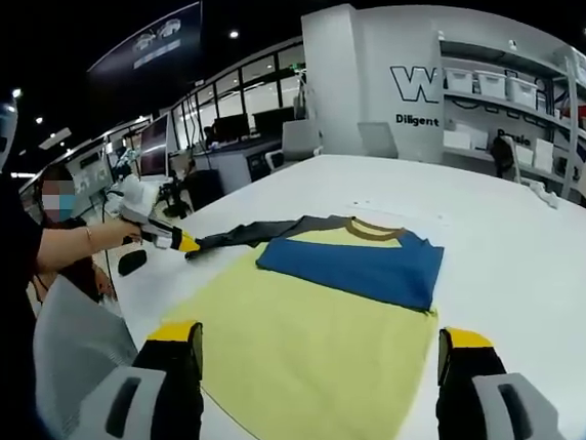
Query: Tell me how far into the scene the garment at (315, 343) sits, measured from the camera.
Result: Approx. 0.231 m.
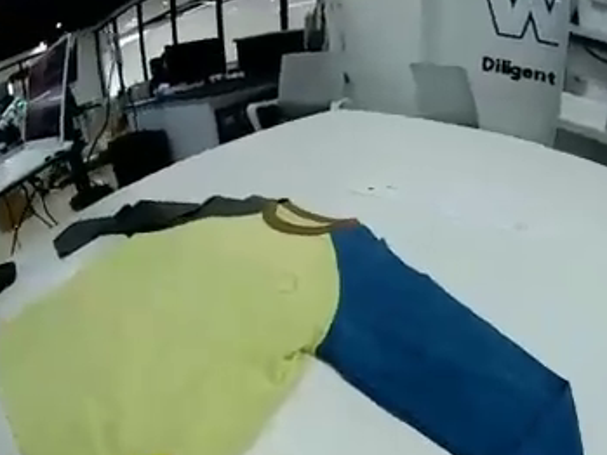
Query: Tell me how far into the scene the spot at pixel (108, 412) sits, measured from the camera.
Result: Approx. 0.233 m.
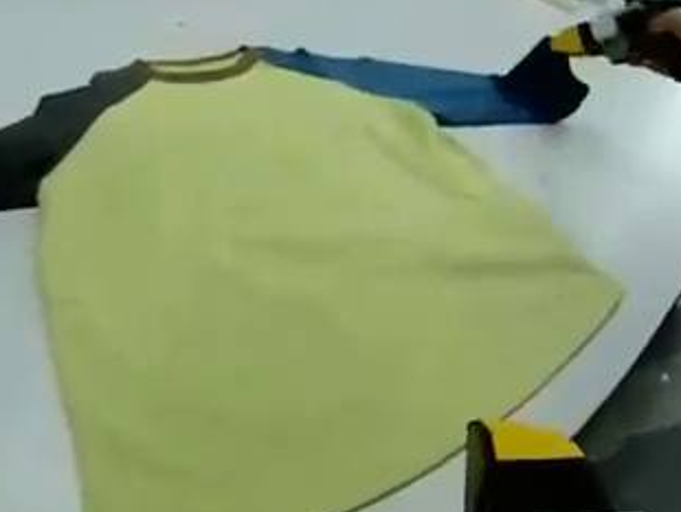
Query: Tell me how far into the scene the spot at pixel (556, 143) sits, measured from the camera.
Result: Approx. 0.470 m.
